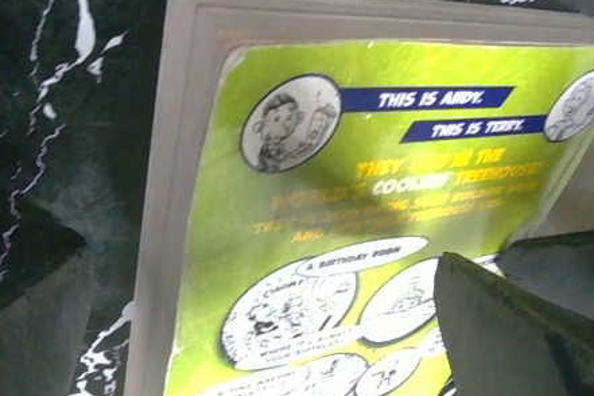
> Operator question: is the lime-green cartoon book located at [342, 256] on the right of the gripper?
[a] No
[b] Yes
b
